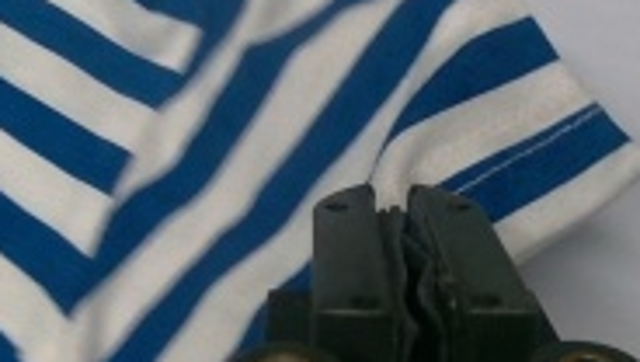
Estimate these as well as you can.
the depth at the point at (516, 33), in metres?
0.129 m
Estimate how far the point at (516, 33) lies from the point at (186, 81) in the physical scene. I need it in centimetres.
6.1 cm
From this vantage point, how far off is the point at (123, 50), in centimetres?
14.7 cm
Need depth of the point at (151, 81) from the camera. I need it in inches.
5.7 in
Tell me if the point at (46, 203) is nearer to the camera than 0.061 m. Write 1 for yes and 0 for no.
0
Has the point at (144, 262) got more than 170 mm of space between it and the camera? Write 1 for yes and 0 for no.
0
